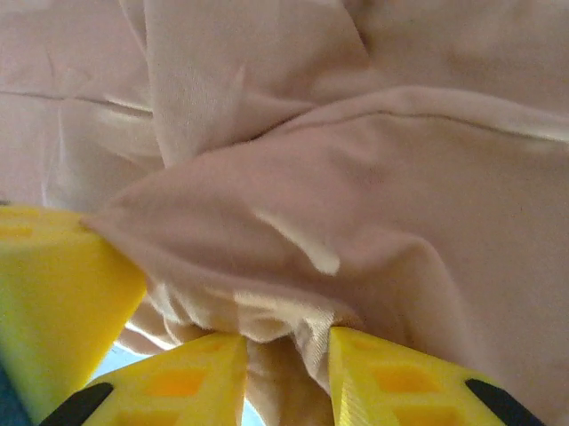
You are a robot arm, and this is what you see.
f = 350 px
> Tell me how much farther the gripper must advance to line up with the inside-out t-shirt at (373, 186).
1.1 centimeters
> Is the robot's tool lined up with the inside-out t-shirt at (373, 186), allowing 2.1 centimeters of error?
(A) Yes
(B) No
B
